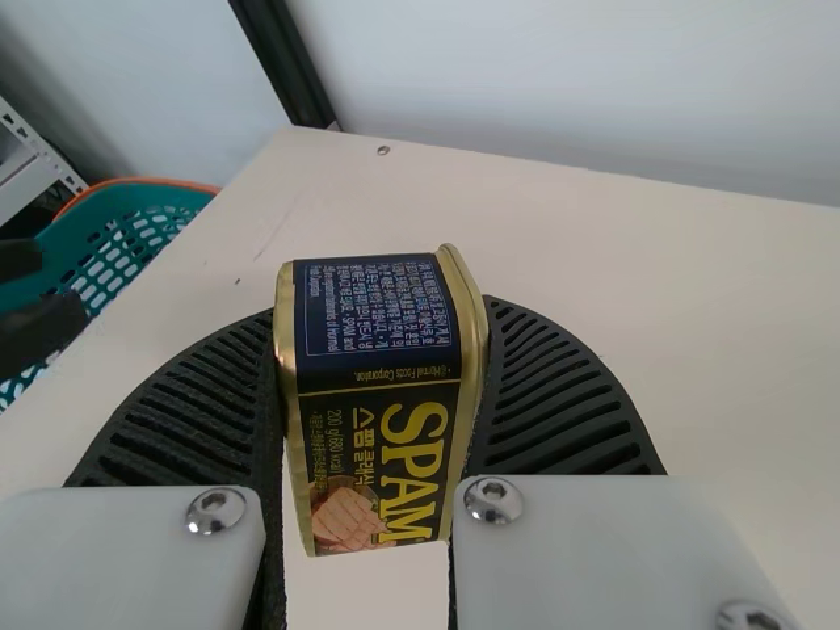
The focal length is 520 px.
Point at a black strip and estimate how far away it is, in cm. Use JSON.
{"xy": [267, 20], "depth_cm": 54.3}
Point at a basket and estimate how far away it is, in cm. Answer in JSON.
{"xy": [121, 222], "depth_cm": 79.3}
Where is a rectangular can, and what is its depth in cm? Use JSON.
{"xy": [381, 335], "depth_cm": 10.9}
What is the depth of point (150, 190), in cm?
78.5
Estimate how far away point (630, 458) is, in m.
0.08
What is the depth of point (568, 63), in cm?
44.8
